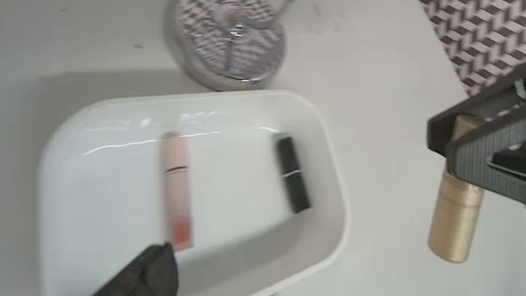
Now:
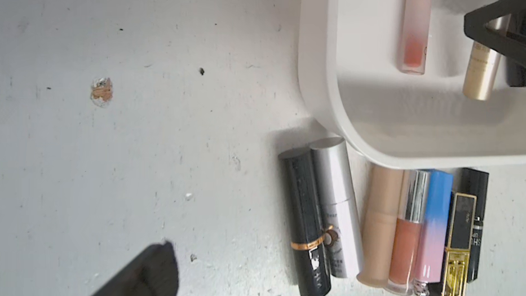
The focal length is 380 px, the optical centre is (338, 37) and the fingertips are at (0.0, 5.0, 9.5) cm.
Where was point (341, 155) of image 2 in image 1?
out of view
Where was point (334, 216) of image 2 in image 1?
out of view
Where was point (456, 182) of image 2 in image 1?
out of view
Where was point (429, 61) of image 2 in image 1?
[197, 232]
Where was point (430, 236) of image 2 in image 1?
out of view
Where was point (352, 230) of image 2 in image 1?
out of view
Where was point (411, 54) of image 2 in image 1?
[180, 234]
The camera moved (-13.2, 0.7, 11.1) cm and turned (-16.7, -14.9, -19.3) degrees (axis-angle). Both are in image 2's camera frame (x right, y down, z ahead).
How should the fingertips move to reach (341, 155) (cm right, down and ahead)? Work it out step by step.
In image 1: out of view, so can't triangulate
Depth by eye ≈ 23.8 cm
Right of the camera ≈ 0.2 cm
Down from the camera ≈ 7.0 cm
From the fingertips = (right, down, depth) − fingertips = (0.2, 7.0, 23.8) − (0.0, 5.0, 9.5) = (0.2, 2.0, 14.3) cm
If I closed now, would that point be between the fingertips? no
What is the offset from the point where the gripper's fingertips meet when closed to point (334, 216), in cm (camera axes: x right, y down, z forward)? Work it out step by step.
In image 1: out of view, so can't triangulate
Depth by eye ≈ 23.4 cm
Right of the camera ≈ -0.3 cm
Down from the camera ≈ 10.3 cm
From the fingertips = (right, down, depth) − fingertips = (-0.3, 10.3, 23.4) − (0.0, 5.0, 9.5) = (-0.3, 5.3, 13.9) cm
If I closed now, would that point be between the fingertips? no
